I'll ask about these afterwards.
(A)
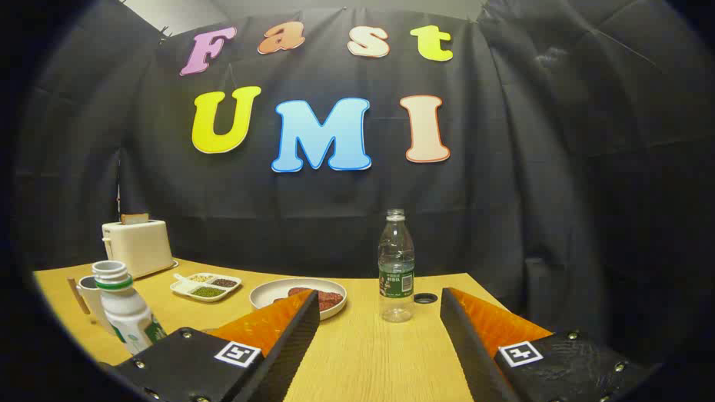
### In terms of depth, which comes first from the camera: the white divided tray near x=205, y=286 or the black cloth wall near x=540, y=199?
white divided tray

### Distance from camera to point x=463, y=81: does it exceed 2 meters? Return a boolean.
False

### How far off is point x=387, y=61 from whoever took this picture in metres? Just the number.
0.848

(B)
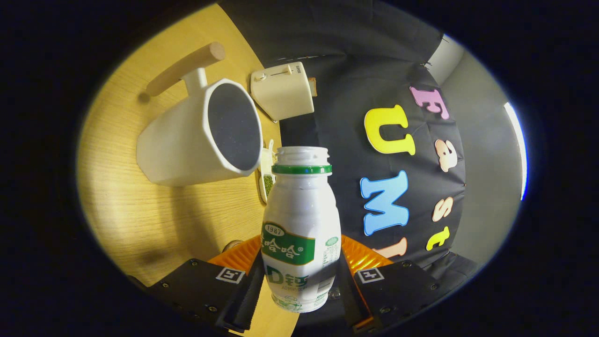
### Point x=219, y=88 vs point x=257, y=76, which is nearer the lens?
point x=219, y=88

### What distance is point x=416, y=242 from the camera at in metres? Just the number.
0.671

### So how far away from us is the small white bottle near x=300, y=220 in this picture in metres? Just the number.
0.084

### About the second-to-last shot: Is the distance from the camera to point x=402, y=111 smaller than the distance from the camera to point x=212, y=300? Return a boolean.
False

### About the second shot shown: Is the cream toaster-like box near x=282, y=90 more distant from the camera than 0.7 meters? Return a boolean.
False

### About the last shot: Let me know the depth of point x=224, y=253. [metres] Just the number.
0.093

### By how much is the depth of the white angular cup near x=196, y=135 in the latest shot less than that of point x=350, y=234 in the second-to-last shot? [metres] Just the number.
0.768

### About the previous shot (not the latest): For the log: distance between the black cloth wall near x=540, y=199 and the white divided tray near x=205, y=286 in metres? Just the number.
0.993

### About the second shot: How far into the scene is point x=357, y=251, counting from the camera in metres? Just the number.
0.102

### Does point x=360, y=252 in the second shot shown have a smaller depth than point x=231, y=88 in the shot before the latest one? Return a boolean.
True

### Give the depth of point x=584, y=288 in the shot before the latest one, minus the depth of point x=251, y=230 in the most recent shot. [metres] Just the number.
0.209

